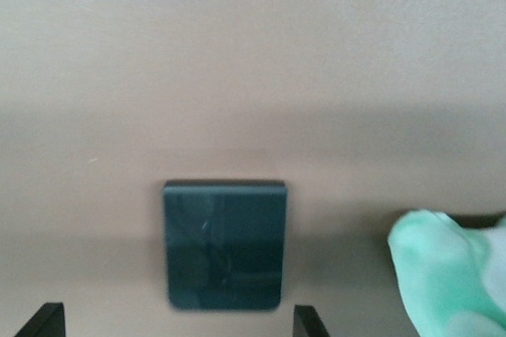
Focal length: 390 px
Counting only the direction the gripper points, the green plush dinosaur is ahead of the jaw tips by 0.9 in.
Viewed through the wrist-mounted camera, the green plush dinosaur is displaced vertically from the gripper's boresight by 0.3 in up.
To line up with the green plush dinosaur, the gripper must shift right.
